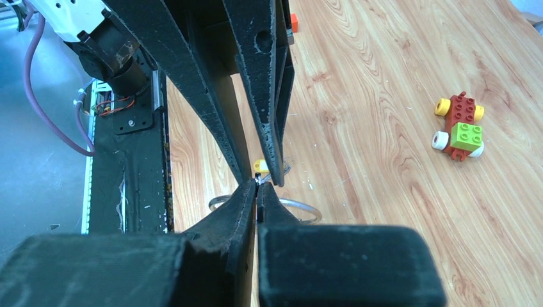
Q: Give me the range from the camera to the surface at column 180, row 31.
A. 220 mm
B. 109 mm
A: B. 109 mm
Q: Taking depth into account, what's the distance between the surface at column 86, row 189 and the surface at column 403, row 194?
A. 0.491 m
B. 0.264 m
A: A. 0.491 m
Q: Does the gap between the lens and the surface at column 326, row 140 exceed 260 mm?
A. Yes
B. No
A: A. Yes
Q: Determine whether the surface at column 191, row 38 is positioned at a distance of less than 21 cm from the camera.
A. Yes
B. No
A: A. Yes
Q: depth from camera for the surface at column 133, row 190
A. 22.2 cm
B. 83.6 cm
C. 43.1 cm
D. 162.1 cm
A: C. 43.1 cm
